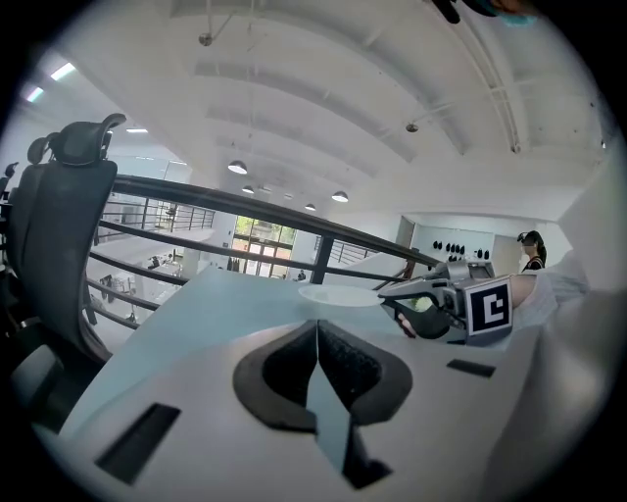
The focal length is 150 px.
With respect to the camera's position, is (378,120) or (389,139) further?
(389,139)

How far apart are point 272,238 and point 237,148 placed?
3.88 meters

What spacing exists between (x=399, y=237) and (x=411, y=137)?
276.1cm

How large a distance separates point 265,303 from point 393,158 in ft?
15.30

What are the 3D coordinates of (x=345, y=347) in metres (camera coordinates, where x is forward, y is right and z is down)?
(0.074, 0.018, 0.056)

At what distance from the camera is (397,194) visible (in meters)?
3.75

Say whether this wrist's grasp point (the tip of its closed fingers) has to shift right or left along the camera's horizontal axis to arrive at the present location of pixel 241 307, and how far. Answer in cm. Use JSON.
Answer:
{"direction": "left", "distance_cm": 16.3}

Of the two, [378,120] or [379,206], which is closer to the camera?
[378,120]

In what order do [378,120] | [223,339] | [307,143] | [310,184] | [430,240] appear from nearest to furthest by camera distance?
[223,339]
[378,120]
[307,143]
[430,240]
[310,184]

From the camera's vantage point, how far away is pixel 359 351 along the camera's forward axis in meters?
0.07

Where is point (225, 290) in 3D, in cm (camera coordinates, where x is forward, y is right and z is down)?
(32.9, -22.1, 10.3)

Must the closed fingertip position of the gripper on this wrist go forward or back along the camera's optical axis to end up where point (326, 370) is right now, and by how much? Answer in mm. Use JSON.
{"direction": "back", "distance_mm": 23}

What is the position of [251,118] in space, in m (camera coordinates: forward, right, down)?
(2.859, -1.611, -3.358)

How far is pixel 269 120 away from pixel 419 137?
3.62 m

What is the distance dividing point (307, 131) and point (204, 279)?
4304mm

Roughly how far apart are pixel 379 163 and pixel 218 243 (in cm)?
672.8

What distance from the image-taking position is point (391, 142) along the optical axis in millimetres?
2916

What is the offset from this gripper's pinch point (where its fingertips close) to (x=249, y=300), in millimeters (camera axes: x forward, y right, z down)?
(212, -161, 67)

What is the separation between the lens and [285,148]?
391.0cm

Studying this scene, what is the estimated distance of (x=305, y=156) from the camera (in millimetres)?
4175

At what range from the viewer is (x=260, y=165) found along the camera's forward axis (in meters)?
4.71

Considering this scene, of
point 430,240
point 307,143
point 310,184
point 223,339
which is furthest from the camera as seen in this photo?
point 310,184

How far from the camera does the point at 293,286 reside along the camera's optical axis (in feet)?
1.62

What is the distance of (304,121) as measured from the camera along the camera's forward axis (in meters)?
2.92

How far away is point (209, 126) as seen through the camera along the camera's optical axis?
9.533 feet

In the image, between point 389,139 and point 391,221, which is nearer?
point 389,139

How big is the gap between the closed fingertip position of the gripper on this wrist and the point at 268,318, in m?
0.21
